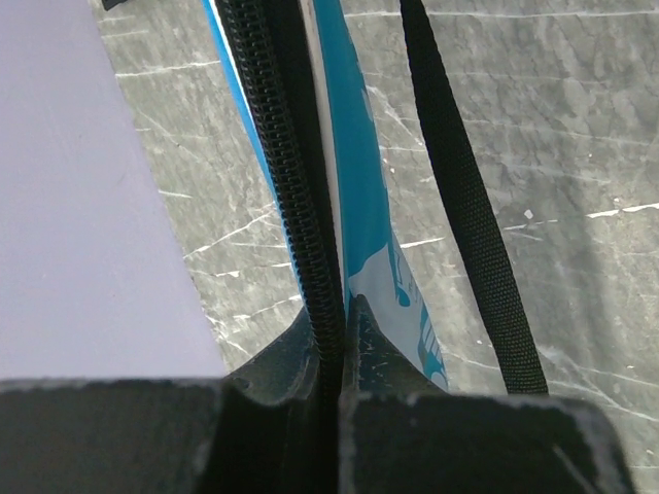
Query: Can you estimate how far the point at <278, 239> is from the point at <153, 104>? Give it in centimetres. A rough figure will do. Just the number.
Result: 23
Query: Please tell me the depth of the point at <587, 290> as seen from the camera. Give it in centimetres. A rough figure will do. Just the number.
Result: 33
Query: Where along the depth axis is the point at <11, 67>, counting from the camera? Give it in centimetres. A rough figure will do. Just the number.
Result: 49
